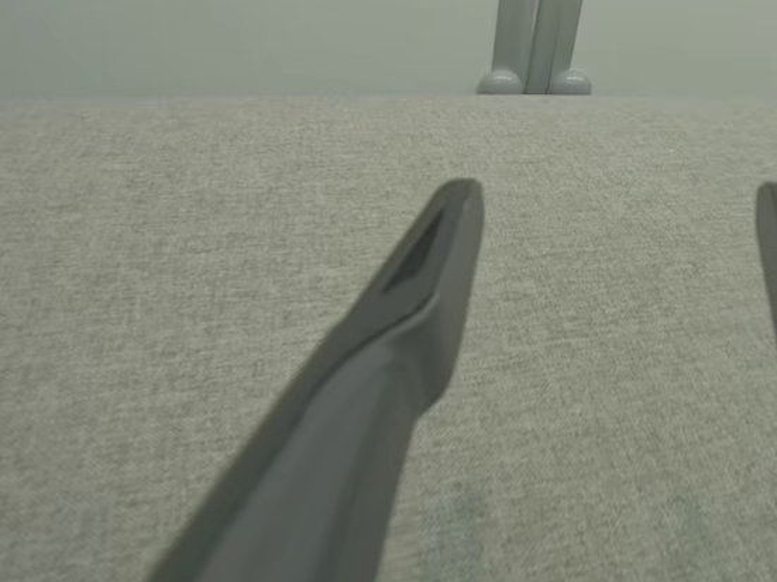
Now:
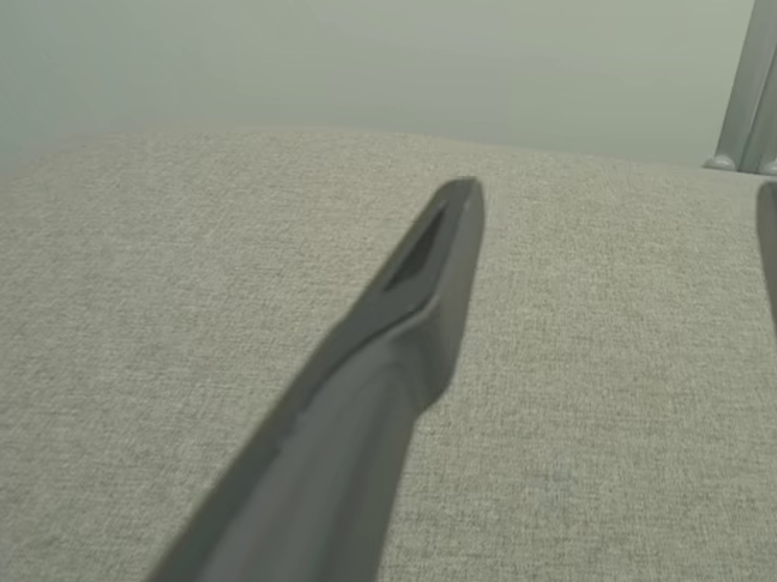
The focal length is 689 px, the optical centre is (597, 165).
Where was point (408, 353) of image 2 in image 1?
on the gripper
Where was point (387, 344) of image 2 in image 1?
on the gripper
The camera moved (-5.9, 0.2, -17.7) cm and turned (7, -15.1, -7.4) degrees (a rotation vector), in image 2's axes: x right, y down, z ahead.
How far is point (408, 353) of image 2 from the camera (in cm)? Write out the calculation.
In image 1: it moves with the camera, so can't triangulate
Depth by eye ≈ 8.0 cm
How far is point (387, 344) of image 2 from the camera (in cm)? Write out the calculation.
In image 1: it moves with the camera, so can't triangulate
Depth by eye ≈ 7.8 cm
